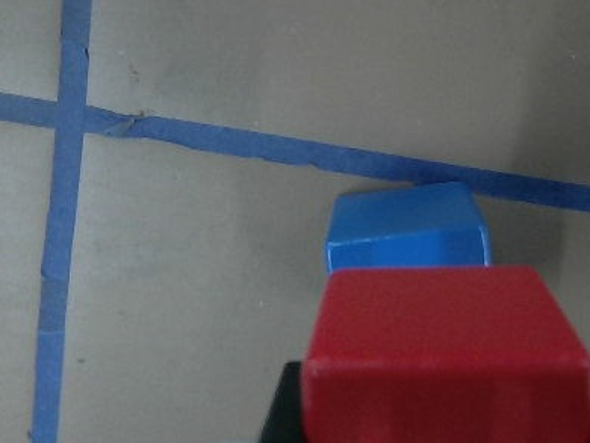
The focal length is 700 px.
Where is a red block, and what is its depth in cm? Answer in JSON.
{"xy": [450, 378], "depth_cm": 12.2}
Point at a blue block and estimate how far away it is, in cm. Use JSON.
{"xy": [430, 226], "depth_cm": 21.3}
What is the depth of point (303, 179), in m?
0.26
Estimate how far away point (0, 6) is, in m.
0.24
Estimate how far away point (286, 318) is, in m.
0.27
